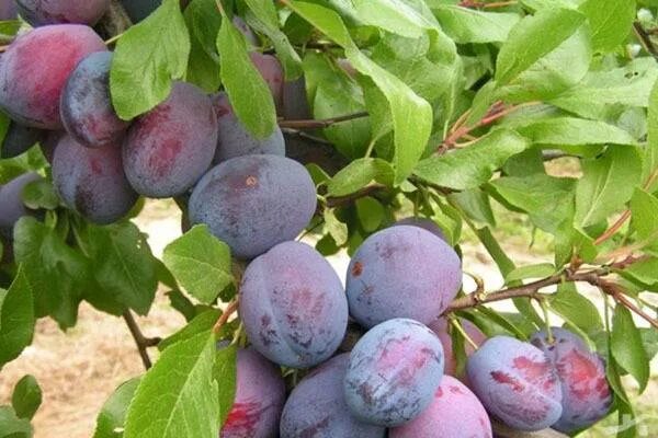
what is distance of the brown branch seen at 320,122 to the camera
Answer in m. 0.645
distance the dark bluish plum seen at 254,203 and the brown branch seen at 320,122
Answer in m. 0.099
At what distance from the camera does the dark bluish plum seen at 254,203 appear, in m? 0.556
